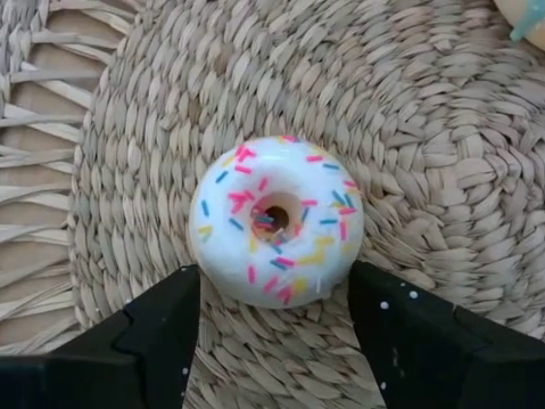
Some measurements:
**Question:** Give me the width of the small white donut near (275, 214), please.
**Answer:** To grasp the small white donut near (275, 214), the gripper must open about 0.045 meters.

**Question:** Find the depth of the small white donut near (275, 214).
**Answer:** From the viewpoint of this photo, the small white donut near (275, 214) is 0.100 meters away.

